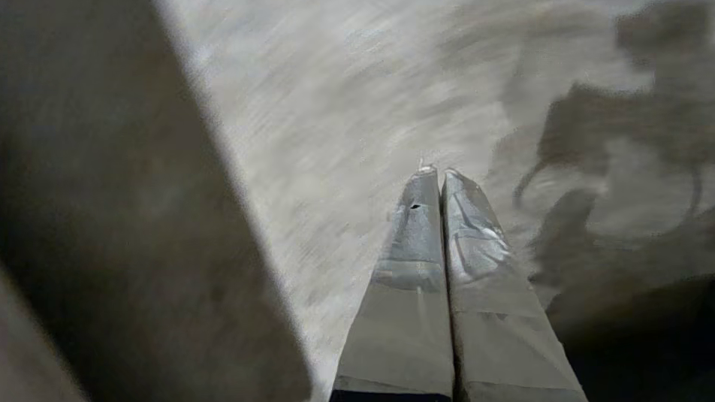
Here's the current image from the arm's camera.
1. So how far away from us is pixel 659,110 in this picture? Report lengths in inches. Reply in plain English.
In camera coordinates, pixel 659,110 has a depth of 15.5 in.
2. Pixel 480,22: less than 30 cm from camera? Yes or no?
no
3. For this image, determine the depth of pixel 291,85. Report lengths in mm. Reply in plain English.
Pixel 291,85 is at a depth of 423 mm.
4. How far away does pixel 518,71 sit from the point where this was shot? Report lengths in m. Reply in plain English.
Measured from the camera, pixel 518,71 is 0.396 m away.
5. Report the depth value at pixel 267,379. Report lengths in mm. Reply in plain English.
The distance between the lens and pixel 267,379 is 557 mm.
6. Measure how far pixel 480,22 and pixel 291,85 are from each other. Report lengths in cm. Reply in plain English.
The distance from pixel 480,22 to pixel 291,85 is 16.6 cm.
